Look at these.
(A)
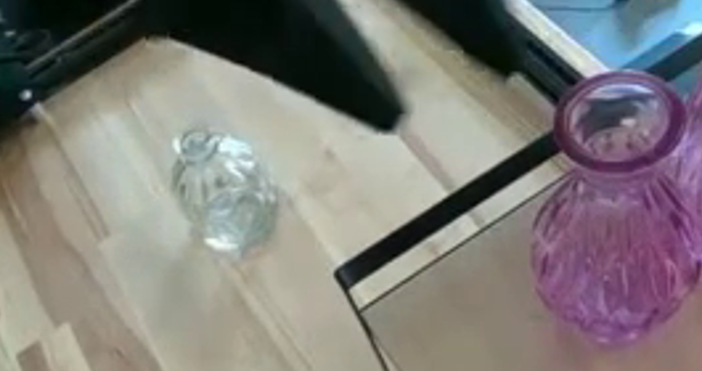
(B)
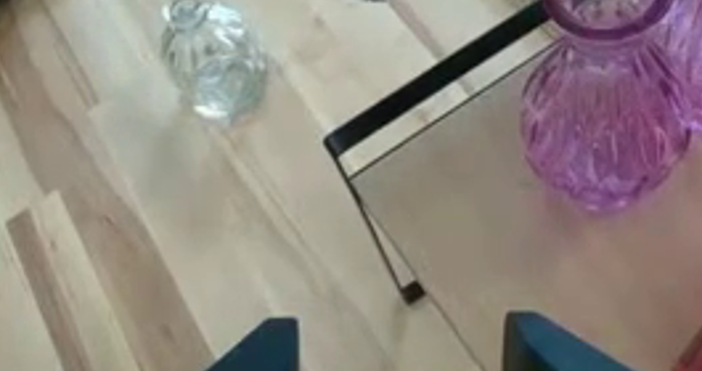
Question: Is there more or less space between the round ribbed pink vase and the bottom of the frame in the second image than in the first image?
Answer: more

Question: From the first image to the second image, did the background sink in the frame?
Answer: no

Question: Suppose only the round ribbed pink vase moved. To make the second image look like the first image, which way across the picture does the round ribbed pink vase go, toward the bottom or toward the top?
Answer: toward the bottom

